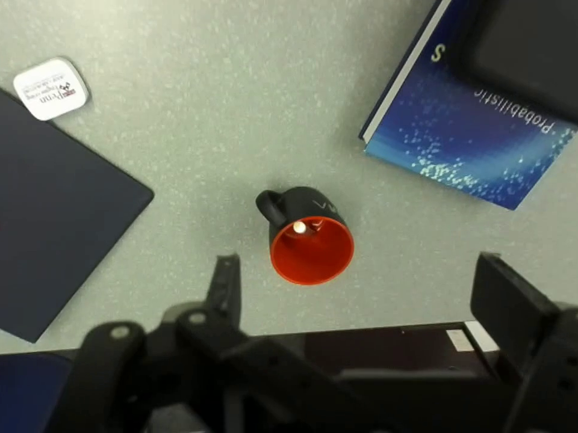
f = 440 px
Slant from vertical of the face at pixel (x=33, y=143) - 88°
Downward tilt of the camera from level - 59°
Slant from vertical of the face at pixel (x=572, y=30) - 80°
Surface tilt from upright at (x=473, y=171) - 89°
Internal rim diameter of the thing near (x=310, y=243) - 8.6 centimetres
